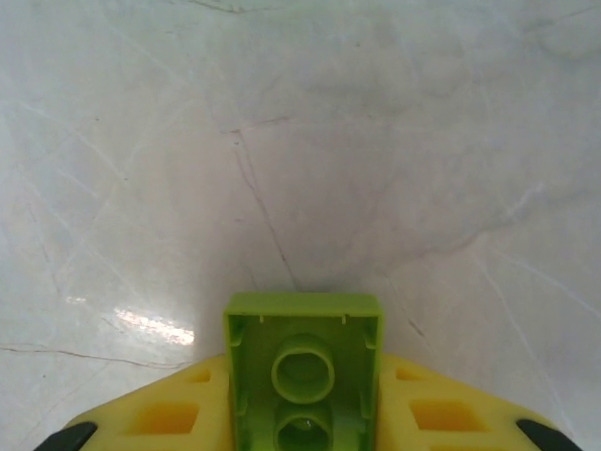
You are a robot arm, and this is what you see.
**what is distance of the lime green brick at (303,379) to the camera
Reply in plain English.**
Measured from the camera, the lime green brick at (303,379) is 8.2 cm away.

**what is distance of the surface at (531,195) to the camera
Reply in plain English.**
Measured from the camera, the surface at (531,195) is 8.5 cm away.

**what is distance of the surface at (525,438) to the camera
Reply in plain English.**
Measured from the camera, the surface at (525,438) is 5.8 cm away.

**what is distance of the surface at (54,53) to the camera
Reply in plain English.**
Measured from the camera, the surface at (54,53) is 8.3 cm away.

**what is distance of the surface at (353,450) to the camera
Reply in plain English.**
Measured from the camera, the surface at (353,450) is 8.6 cm away.

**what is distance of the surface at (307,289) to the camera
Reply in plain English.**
Measured from the camera, the surface at (307,289) is 9.2 cm away.

